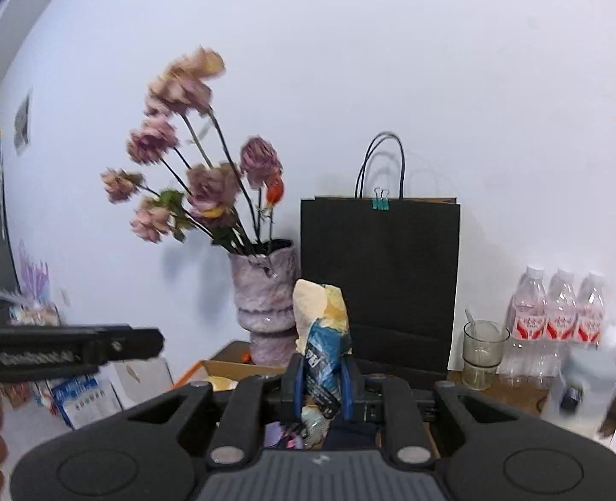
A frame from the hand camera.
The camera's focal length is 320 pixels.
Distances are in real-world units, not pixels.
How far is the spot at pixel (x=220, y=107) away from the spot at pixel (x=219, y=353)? Roughly 543 mm
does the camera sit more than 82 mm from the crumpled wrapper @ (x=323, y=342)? Yes
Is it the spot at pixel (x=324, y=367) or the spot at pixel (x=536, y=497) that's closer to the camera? The spot at pixel (x=536, y=497)
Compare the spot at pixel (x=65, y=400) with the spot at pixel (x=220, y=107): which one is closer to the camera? The spot at pixel (x=220, y=107)
